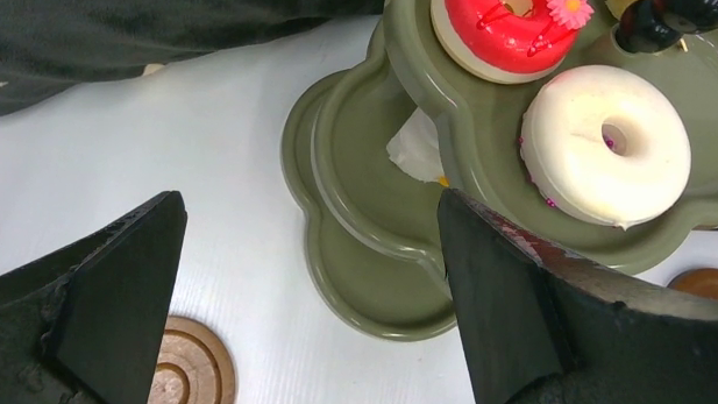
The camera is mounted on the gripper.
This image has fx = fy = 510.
> Counting pixel rows from the top of the image, which of the red donut @ (520, 45) or the white donut @ (605, 142) has the higher row index?
the white donut
> In a left-right mirrored copy of this photo, which side shows the white donut @ (605, 142), left or right?
left
